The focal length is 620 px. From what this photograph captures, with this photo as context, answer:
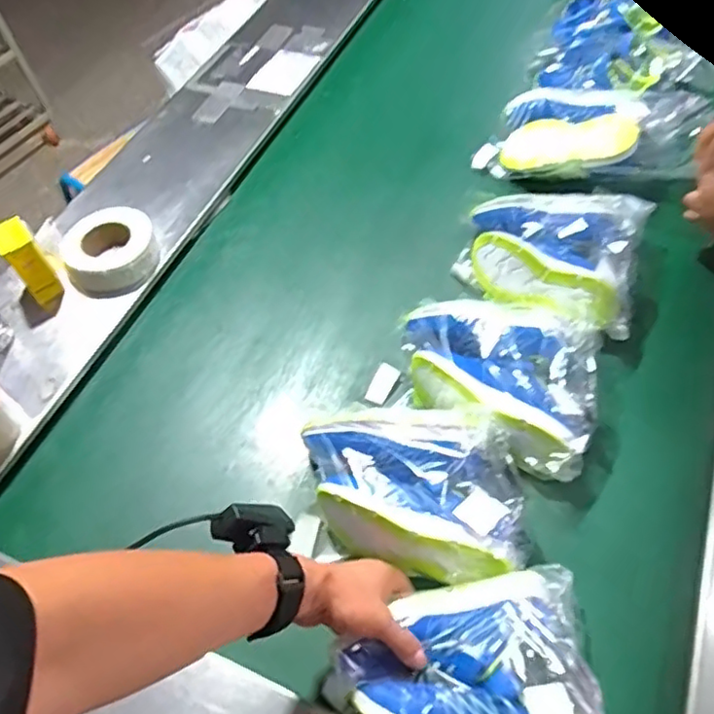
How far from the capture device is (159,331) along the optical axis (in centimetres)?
91.5

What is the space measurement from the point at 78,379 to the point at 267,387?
25.8cm

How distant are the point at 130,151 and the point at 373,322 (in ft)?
1.95

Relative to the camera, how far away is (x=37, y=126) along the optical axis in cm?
249.5

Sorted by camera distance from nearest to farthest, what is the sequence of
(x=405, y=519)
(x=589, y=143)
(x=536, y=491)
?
(x=405, y=519), (x=536, y=491), (x=589, y=143)

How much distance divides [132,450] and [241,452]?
0.469ft

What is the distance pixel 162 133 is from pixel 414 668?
102.6 centimetres

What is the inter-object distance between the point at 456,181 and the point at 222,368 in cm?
49.3

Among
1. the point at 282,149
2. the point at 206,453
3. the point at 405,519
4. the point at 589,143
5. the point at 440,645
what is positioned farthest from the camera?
the point at 282,149

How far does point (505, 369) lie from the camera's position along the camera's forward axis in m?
0.73

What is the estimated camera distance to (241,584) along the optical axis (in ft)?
1.47

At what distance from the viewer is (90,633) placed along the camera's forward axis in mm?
355

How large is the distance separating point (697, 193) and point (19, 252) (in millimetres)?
913

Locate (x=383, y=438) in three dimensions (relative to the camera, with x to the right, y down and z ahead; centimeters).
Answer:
(3.0, 9.1, 69.8)

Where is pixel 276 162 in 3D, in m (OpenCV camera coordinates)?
(-0.145, -0.350, 1.127)

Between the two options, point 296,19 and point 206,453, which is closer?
point 206,453

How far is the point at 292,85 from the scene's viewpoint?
4.110 feet

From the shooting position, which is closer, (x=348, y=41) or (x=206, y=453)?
(x=206, y=453)

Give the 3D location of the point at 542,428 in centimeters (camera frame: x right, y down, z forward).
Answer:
(20.3, 7.8, 68.4)

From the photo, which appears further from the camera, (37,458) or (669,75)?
(669,75)

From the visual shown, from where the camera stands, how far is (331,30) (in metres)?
1.36

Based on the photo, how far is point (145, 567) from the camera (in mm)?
392

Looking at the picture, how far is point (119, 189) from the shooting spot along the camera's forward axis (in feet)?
3.46
